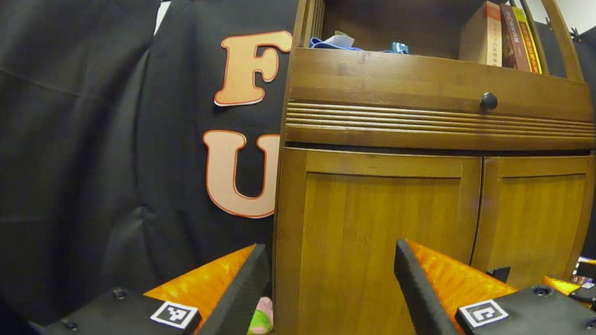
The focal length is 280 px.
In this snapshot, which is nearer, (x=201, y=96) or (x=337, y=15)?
(x=337, y=15)

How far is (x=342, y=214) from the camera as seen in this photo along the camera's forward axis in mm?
347

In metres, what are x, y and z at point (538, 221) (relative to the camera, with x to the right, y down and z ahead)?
(0.388, 0.127, 0.310)

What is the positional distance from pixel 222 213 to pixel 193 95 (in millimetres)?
487

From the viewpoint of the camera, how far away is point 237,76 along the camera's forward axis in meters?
0.871

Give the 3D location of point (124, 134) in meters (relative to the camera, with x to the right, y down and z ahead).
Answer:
(-0.609, -0.101, 0.804)

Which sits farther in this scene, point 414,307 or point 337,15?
point 337,15

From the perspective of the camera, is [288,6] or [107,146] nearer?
[107,146]

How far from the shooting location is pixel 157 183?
878 millimetres

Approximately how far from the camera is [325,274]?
35.5cm

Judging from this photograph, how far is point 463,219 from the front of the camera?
33.1cm

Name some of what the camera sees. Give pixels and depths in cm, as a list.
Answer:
- shoe cabinet [436,106]: 32.4 cm
- black knob [489,101]: 29.7 cm

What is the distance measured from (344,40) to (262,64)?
1.565 feet

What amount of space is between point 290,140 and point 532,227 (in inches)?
16.68

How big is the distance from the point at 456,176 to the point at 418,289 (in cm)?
28.2

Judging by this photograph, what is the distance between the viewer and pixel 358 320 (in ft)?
1.168

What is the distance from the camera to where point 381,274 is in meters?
0.348

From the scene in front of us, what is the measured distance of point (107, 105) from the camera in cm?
73.2
